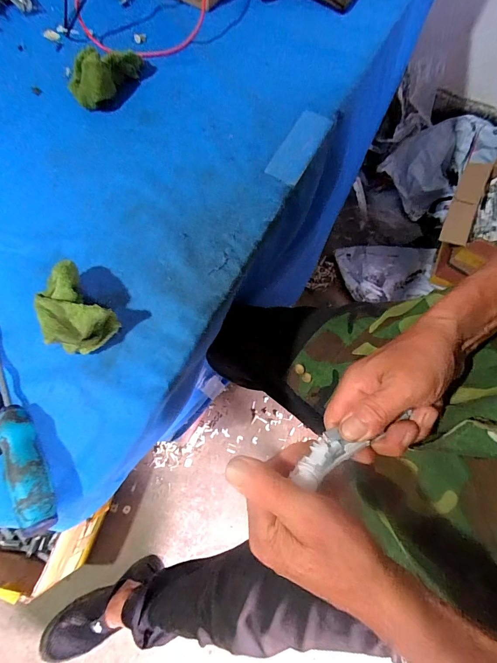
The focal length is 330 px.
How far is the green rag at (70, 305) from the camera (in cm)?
31.3
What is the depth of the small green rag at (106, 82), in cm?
42.9
